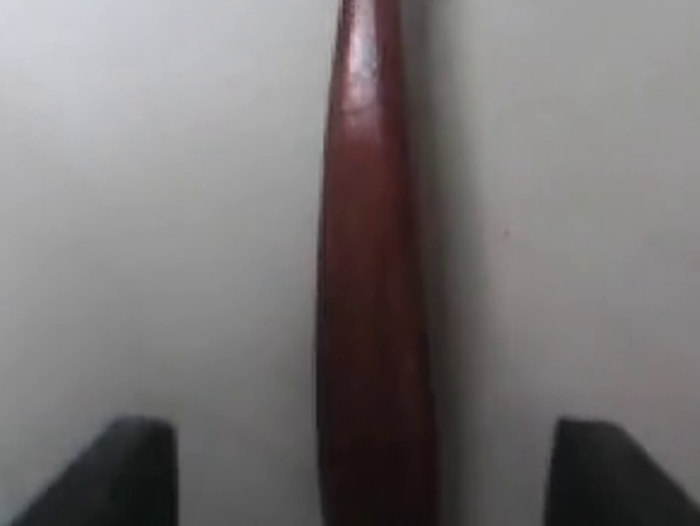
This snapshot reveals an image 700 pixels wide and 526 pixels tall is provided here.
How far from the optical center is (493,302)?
15.1 cm

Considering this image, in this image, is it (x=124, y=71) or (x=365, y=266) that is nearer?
(x=365, y=266)

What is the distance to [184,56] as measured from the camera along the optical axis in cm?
16.8

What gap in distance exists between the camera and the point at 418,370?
14.1 cm

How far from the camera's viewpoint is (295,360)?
153 millimetres

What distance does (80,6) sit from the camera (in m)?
0.173

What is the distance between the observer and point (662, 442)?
14.3 cm

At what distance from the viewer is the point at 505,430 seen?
147 mm

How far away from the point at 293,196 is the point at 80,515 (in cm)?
7.2

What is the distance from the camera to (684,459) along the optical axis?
5.61 inches

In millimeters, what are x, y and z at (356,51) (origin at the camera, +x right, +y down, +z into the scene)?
(1, -27, 153)

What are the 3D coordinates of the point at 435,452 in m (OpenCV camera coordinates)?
(0.010, 0.022, 0.141)

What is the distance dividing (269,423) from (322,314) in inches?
0.65

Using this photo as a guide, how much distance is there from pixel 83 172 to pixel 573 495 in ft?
0.288

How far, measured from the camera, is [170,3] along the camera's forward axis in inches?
6.72

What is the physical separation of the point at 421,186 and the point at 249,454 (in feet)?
0.134

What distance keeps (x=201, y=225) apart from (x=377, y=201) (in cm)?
2.7

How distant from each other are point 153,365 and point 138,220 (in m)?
0.020

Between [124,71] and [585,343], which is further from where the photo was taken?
[124,71]

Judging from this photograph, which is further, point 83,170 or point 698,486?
point 83,170

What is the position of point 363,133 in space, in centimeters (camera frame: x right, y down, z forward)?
(0.2, -1.6, 14.9)
